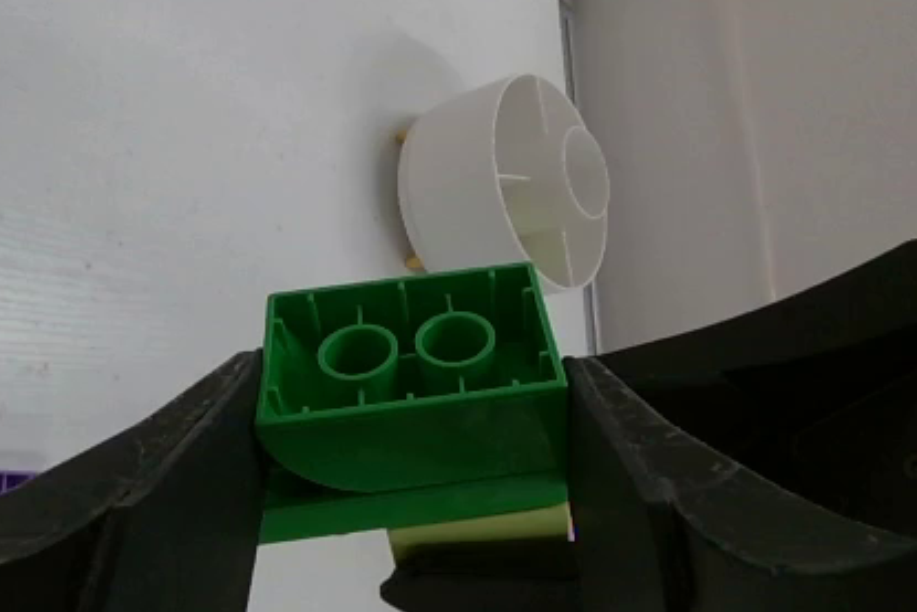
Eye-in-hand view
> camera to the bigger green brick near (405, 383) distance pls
Roughly 14.5 centimeters.
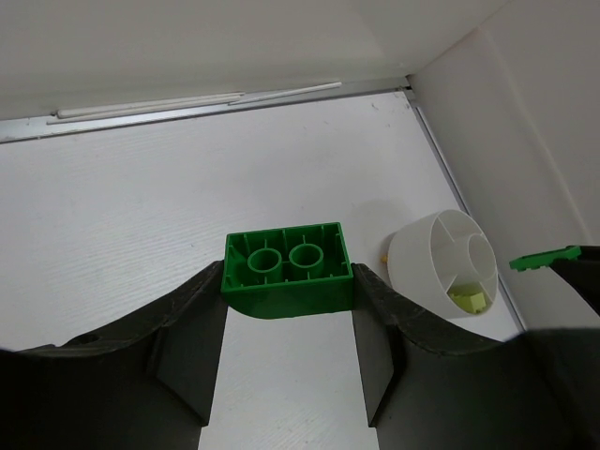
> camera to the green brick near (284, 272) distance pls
Roughly 14.7 centimeters.
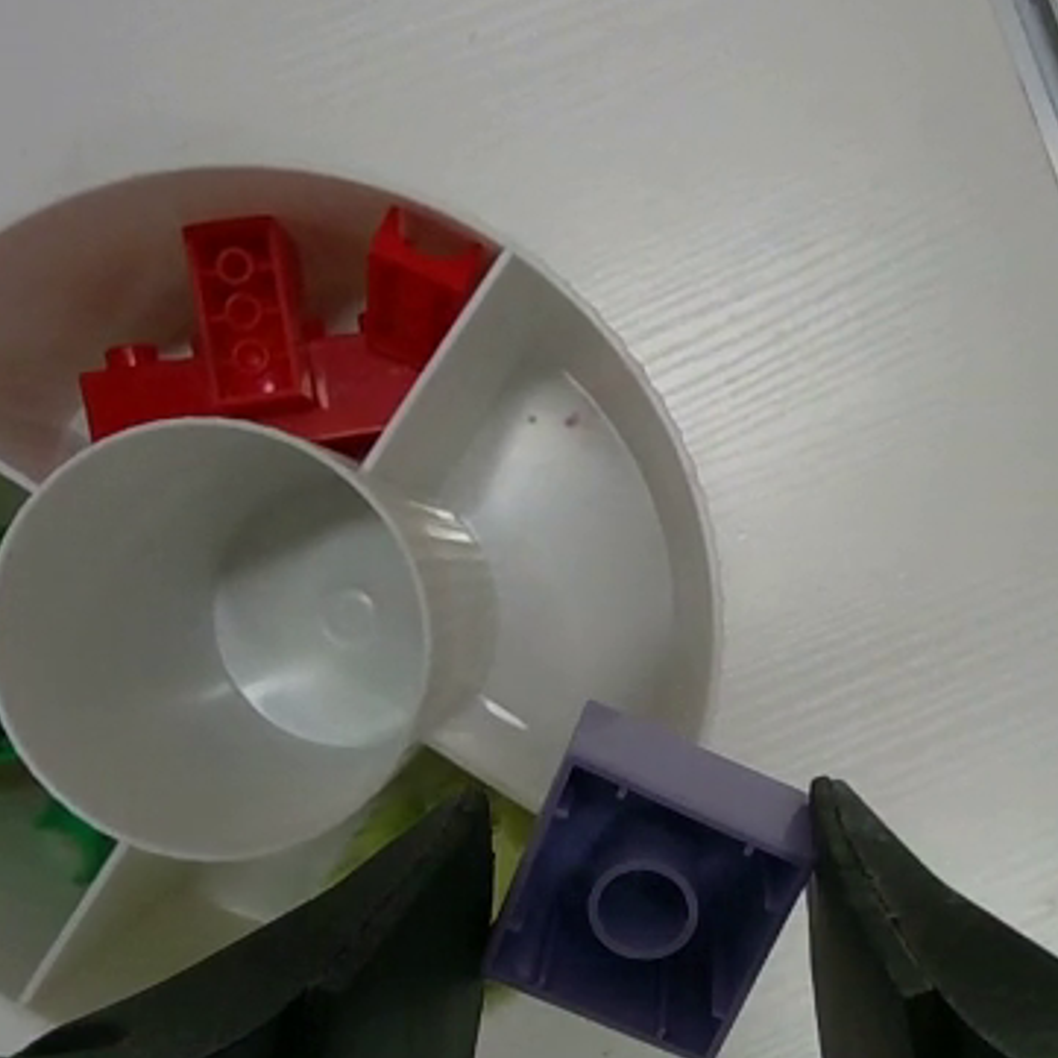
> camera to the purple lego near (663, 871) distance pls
Roughly 13.7 centimeters.
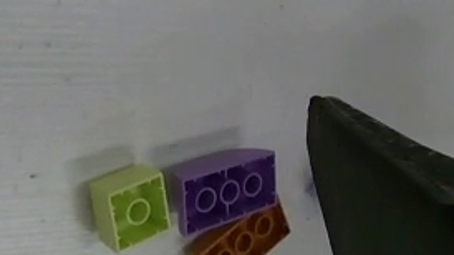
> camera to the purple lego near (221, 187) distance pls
Roughly 34.1 centimeters.
